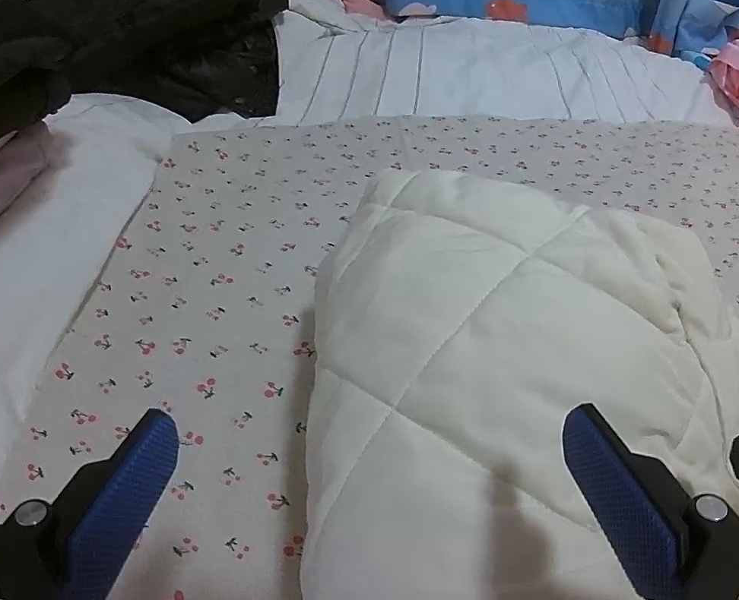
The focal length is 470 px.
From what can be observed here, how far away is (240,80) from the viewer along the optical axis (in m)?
0.63

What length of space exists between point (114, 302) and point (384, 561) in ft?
1.05

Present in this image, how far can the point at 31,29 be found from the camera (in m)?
0.24

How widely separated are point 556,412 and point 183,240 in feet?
1.22

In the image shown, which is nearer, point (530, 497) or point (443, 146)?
point (530, 497)

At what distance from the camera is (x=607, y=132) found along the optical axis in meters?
0.59

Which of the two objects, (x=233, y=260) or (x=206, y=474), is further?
(x=233, y=260)

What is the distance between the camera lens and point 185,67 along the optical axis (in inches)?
23.01

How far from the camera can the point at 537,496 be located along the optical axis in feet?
0.43

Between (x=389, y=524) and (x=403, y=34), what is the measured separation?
2.849ft

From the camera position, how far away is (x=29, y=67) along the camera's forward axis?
0.845ft

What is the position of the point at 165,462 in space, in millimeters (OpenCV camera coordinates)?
(-49, 40, 99)

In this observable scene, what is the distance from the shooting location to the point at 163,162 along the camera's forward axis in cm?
50.4

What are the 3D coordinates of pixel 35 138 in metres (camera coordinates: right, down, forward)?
(-0.301, -0.142, 0.320)

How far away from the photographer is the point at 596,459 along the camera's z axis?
0.304 feet

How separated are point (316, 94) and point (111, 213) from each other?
416mm

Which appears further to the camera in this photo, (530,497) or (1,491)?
(1,491)

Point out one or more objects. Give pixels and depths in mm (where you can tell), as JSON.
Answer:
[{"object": "white quilted jacket", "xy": [483, 382]}, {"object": "cherry-print sheet", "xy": [232, 245], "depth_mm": 410}]
